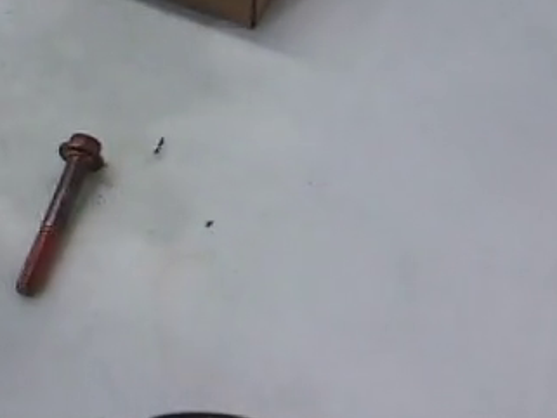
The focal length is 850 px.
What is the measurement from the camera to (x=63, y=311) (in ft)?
1.10

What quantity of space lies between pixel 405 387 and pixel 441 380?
0.01m

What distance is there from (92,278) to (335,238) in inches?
4.09

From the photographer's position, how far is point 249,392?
12.76 inches

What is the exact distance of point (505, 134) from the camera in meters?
0.40

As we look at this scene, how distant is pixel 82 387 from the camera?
0.32m

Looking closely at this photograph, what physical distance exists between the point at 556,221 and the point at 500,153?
39 millimetres

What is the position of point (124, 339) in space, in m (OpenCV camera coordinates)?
(-0.061, 0.052, 0.330)

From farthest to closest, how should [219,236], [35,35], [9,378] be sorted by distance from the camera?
[35,35], [219,236], [9,378]

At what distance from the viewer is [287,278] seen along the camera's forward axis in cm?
35.1

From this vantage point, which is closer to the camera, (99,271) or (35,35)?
(99,271)

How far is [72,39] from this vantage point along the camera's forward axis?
1.327 ft

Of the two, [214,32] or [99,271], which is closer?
[99,271]

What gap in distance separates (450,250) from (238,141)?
10.4cm

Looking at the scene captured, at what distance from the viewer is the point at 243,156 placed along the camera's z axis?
0.38 m

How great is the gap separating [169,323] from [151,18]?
0.533 feet

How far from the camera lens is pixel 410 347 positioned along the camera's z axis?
0.34m

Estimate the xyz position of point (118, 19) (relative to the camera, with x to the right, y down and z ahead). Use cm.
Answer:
(-7.9, -9.3, 41.3)

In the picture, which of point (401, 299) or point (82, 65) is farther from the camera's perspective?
point (82, 65)

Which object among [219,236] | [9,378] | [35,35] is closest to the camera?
[9,378]

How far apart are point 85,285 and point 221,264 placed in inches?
2.24

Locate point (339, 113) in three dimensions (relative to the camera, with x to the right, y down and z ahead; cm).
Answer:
(2.8, -4.4, 39.6)

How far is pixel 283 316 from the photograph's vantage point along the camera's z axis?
342 millimetres
